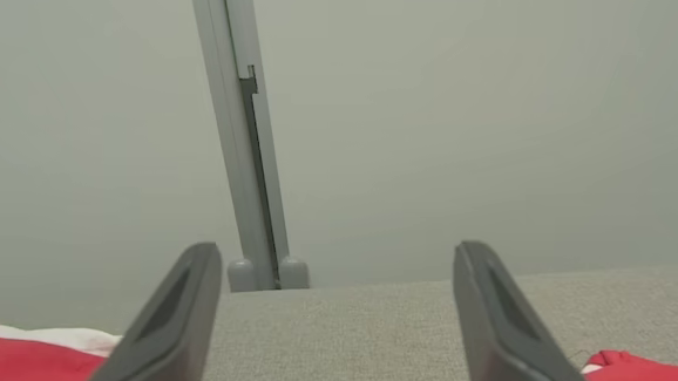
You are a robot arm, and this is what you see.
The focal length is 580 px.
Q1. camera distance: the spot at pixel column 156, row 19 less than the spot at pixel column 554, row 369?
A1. No

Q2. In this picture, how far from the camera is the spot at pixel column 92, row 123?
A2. I'd say 0.74 metres.

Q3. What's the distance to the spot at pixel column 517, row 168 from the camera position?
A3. It's about 0.73 metres away.

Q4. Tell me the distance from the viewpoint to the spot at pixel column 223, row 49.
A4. I'd estimate 0.70 metres.

